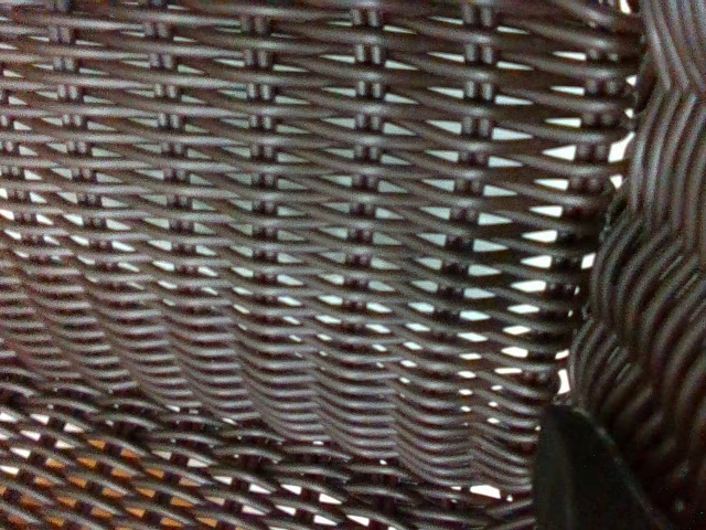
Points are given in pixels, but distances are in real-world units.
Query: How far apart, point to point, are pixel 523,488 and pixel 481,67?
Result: about 0.109 m
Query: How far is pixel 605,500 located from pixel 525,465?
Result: about 0.085 m
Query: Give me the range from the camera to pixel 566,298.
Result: about 0.153 m
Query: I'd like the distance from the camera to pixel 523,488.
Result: about 0.179 m
